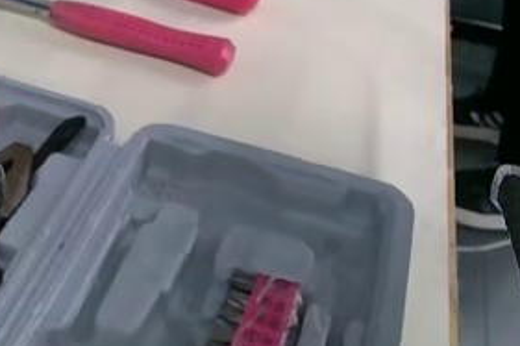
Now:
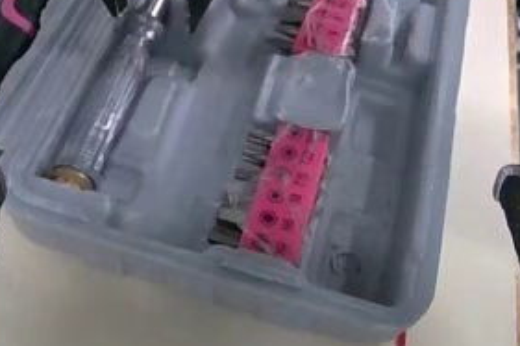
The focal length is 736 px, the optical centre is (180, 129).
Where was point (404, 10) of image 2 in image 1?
[337, 323]
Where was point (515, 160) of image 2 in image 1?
out of view
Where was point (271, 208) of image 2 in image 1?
out of view
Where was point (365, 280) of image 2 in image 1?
out of view
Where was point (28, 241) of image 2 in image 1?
out of view
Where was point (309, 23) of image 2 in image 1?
out of view
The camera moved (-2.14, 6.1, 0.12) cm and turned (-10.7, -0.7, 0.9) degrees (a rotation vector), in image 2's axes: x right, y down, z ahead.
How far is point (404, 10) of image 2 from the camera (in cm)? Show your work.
In image 1: (337, 323)
Lens distortion: small
Corrected for the turn = (337, 323) rotated by (10.7, 0.7, -0.9) degrees = (343, 179)
Shift in y = 179 − 10 = 169 px
Pixels from centre = 179 − 129 = 50 px
Depth = (focal length × move down − pixels from centre × move ahead) / shift = (736 × 6.1 − 50 × 0.12) / 169 = (4489.6 − 6) / 169 = 4483.6 / 169 = 26.5 cm
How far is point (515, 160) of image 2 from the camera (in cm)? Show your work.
In image 1: out of view, so can't triangulate
Estimated depth ≈ 23.8 cm
